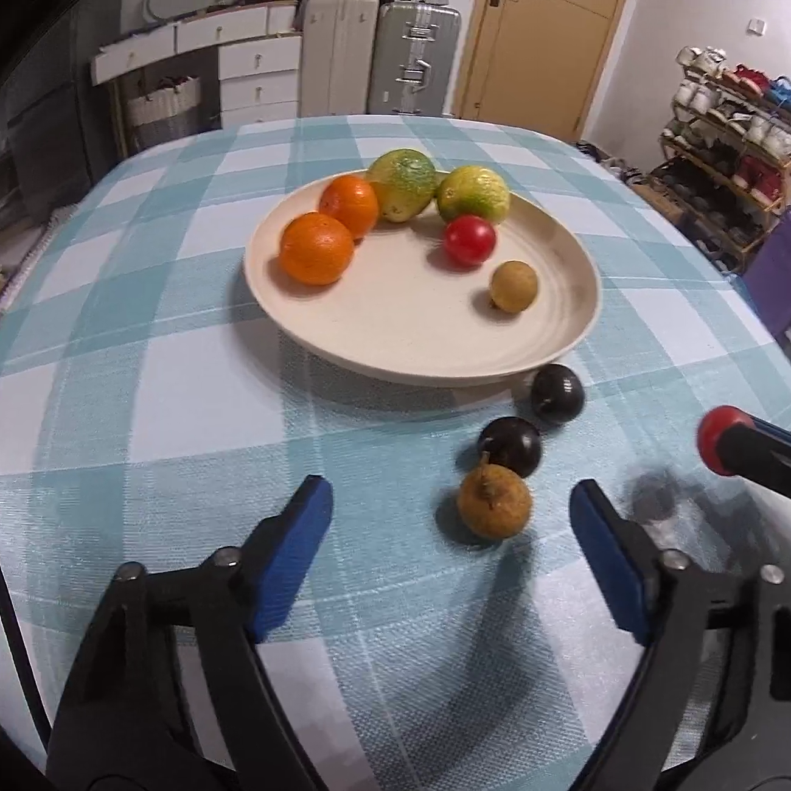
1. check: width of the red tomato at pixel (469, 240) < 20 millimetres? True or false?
False
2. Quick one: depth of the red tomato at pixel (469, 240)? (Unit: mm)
Approximately 229 millimetres
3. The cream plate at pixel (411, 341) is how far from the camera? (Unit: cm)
Approximately 19.7 centimetres
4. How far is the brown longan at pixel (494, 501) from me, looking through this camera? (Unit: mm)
Approximately 130 millimetres
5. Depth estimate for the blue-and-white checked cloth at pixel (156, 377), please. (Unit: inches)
Approximately 6.2 inches
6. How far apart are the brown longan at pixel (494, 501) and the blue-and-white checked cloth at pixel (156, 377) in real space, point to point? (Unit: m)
Approximately 0.183 metres
